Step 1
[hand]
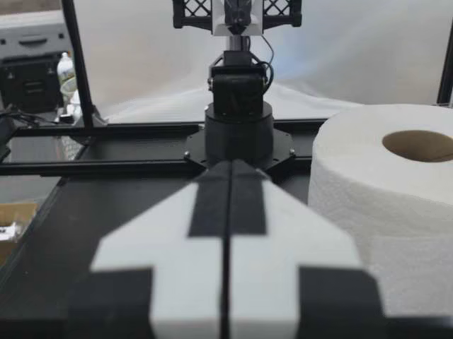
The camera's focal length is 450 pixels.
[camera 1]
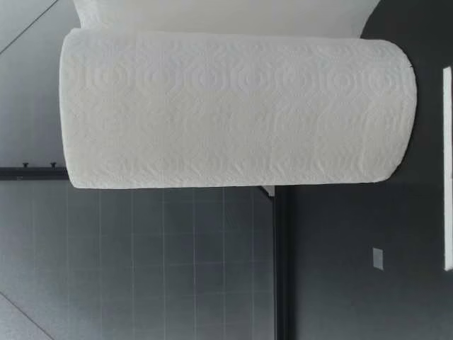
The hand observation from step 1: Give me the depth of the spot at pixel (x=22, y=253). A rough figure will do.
24 in
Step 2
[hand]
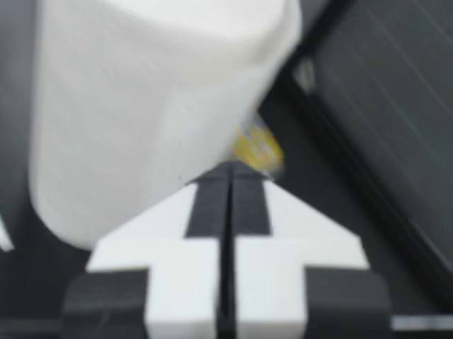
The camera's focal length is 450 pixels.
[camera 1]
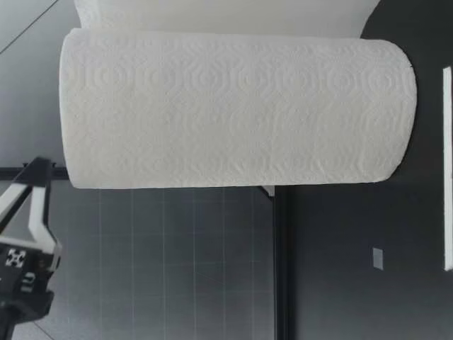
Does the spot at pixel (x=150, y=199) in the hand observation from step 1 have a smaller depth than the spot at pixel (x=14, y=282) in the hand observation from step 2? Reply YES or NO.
NO
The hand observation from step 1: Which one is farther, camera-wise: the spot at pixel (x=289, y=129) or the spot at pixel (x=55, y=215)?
the spot at pixel (x=289, y=129)
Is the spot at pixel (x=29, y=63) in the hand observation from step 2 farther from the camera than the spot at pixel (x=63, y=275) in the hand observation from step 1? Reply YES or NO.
NO
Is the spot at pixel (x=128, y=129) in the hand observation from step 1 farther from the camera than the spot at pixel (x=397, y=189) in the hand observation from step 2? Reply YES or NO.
YES
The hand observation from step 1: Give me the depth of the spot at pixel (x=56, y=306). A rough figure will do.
20 in
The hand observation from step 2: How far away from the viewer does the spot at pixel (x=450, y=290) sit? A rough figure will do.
21 in
